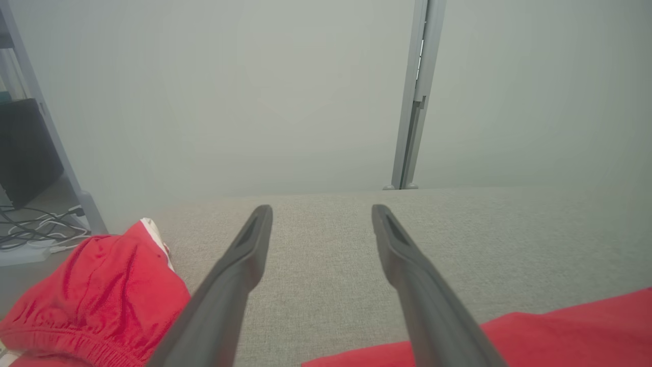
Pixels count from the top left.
Seen from the camera, the spot at x=168, y=155 lies at a depth of 71.3cm.
Of the spot at x=314, y=52 and the spot at x=435, y=145, the one in front from the camera's view is the spot at x=314, y=52.
Of the spot at x=111, y=36 and the spot at x=483, y=119, the lower depth value goes to the spot at x=111, y=36.
The range from the camera to the pale wall at x=254, y=102 is 66.4cm.
